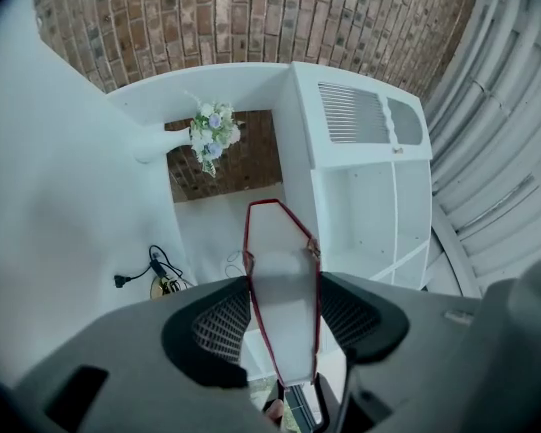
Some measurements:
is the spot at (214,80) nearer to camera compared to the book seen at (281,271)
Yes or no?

no

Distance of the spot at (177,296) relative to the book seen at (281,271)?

0.061 metres

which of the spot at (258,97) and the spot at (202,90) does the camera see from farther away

the spot at (258,97)

